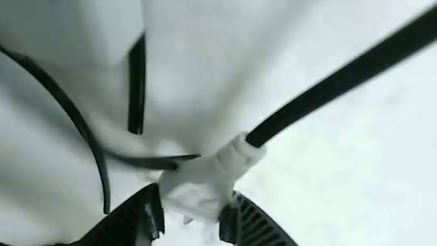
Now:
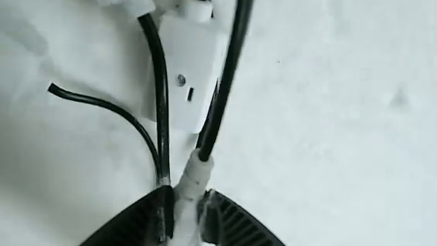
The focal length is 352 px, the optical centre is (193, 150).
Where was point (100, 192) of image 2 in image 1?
[37, 163]
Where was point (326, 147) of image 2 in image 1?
[386, 94]
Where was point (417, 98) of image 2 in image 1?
out of view
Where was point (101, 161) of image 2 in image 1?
[19, 121]
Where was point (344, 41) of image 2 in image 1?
out of view
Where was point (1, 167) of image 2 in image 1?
out of view
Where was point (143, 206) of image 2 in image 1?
on the gripper
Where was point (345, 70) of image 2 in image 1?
out of view
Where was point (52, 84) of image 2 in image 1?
out of view
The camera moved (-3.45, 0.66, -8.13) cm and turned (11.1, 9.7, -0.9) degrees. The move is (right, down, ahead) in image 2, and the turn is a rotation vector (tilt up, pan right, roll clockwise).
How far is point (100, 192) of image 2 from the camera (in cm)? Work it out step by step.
Same point in image 1: (37, 163)
Lens distortion: small
With the camera's turn undone = (37, 163) rotated by (-11.1, -9.7, 0.9) degrees = (-48, 234)
Parallax in x = -48 - 100 = -148 px
Pixels from centre = -48 - 193 = -241 px
Depth = (focal length * move right - pixels from centre * move ahead) / parallax = (352 * (-3.45) - (-241) * (-8.13)) / (-148) = (-1214.4 - 1959.33) / (-148) = -3173.73 / (-148) = 21.4 cm
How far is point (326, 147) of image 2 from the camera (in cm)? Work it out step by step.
Same point in image 1: (386, 94)
Lens distortion: small
With the camera's turn undone = (386, 94) rotated by (-11.1, -9.7, 0.9) degrees = (313, 167)
Parallax in y = 167 - 147 = 20 px
Pixels from centre = 167 - 150 = 17 px
Depth = (focal length * move down - pixels from centre * move ahead) / parallax = (352 * 0.66 - 17 * (-8.13)) / 20 = (232.32 - (-138.21)) / 20 = 370.53 / 20 = 18.5 cm
